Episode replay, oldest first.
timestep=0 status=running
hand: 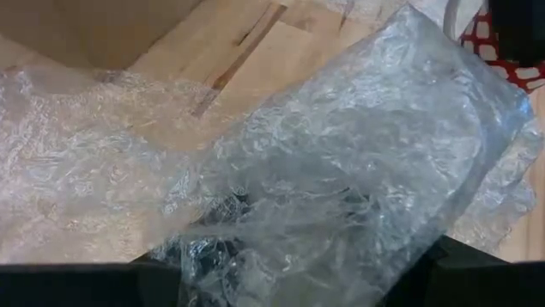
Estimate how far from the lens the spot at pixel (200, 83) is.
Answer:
Around 25.6 cm.
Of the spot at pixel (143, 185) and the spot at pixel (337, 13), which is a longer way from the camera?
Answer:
The farther one is the spot at pixel (337, 13).
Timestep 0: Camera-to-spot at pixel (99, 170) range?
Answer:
Around 20.8 cm.
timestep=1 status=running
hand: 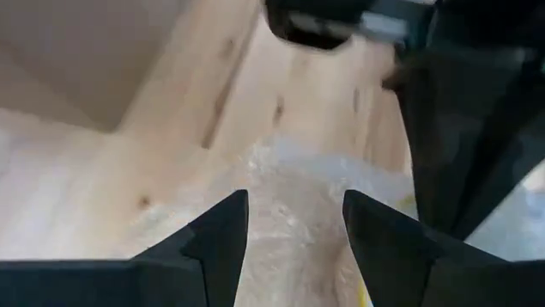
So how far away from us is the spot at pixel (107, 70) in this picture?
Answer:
Its depth is about 25.3 cm.
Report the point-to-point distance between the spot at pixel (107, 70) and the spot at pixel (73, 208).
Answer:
Around 12.5 cm, point to point.
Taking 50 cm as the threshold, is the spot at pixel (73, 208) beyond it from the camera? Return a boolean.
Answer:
false
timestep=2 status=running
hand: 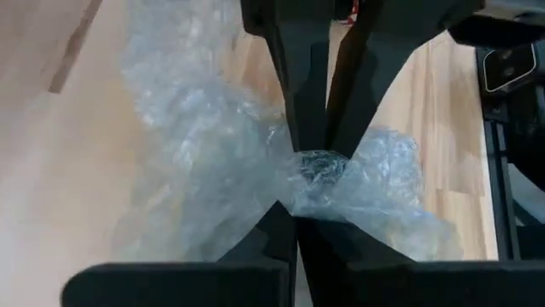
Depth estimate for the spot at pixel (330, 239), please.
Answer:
6.7 cm, roughly.
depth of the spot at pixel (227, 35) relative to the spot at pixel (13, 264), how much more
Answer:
My estimate is 7.6 cm.
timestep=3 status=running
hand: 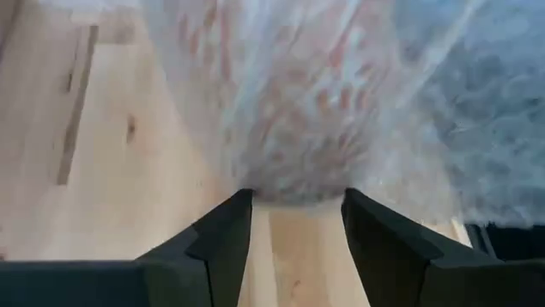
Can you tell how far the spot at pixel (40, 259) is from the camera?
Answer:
It's roughly 21.8 cm from the lens.
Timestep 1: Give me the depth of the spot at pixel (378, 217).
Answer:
It's roughly 7.9 cm from the lens.
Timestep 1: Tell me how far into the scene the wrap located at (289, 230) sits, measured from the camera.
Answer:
About 22.9 cm.
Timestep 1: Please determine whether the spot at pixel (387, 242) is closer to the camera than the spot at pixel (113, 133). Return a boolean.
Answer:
true
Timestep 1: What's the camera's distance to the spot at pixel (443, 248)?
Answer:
About 6.1 cm.
